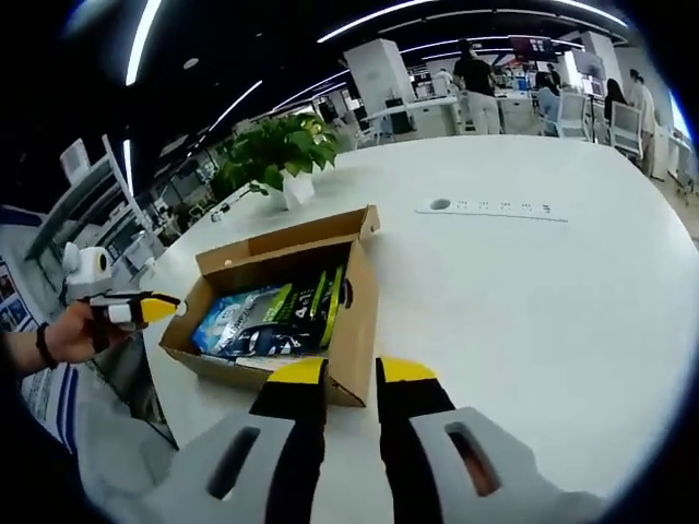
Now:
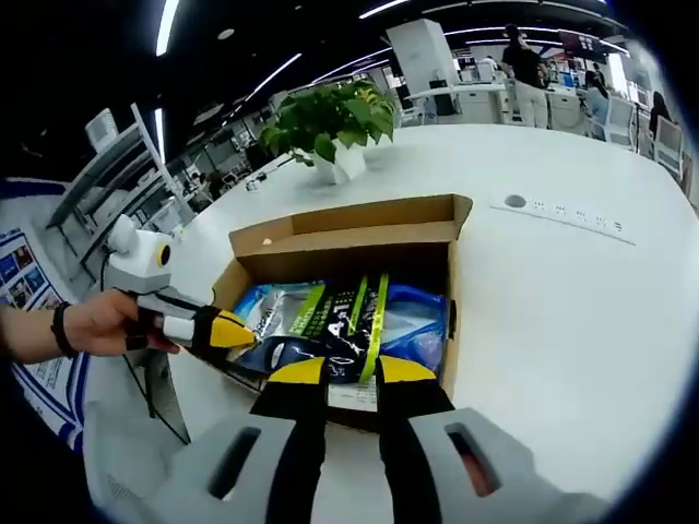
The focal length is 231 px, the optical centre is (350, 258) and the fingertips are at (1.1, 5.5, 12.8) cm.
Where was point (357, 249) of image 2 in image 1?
[290, 255]
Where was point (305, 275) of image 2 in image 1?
[257, 284]
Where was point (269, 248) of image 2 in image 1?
[229, 265]
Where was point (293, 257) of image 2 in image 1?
[247, 269]
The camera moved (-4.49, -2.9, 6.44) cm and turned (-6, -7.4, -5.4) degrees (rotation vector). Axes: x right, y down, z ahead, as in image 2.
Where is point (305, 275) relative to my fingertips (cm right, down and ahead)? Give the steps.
Match in image 1: (257, 284)
Lens distortion: small
With the camera's turn undone = (257, 284) rotated by (6, 7.4, 5.4) degrees = (290, 252)
Parallax in y = 252 - 275 = -23 px
Pixels from centre = 252 - 258 = -6 px
Depth = (focal length * move down - pixels from centre * move ahead) / parallax = (231 * (-2.9) - (-6) * 6.44) / (-23) = (-669.9 - (-38.64)) / (-23) = -631.26 / (-23) = 27.4 cm
Right of the camera = (x - centre x) * depth / focal length = (305 - 350) * 27.4 / 231 = -5.3 cm
Down from the camera = (y - centre y) * depth / focal length = (275 - 258) * 27.4 / 231 = 2.0 cm
Offset = (right, down, depth) - fingertips = (-5.3, 2.0, 27.4) - (1.1, 5.5, 12.8) = (-6.4, -3.5, 14.6) cm
Between the fingers? no
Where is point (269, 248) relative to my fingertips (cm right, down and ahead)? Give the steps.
Match in image 1: (229, 265)
Lens distortion: small
With the camera's turn undone = (229, 265) rotated by (6, 7.4, 5.4) degrees = (265, 232)
Parallax in y = 232 - 248 = -16 px
Pixels from centre = 232 - 258 = -26 px
Depth = (focal length * move down - pixels from centre * move ahead) / parallax = (231 * (-2.9) - (-26) * 6.44) / (-16) = (-669.9 - (-167.44)) / (-16) = -502.46 / (-16) = 31.4 cm
Right of the camera ~ -11.5 cm
Down from the camera ~ -1.4 cm
Offset = (right, down, depth) - fingertips = (-11.5, -1.4, 31.4) - (1.1, 5.5, 12.8) = (-12.6, -6.9, 18.6) cm
Between the fingers? no
